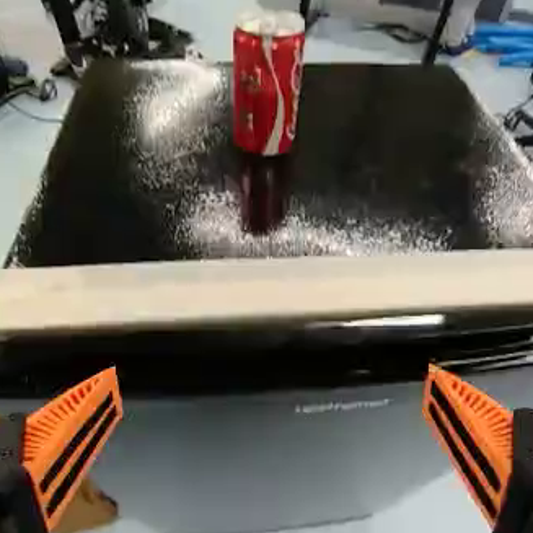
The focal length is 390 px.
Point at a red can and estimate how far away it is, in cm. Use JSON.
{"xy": [269, 36], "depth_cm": 28.8}
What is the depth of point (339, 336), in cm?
26.0
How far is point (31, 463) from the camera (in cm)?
12.0
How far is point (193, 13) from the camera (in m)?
2.739
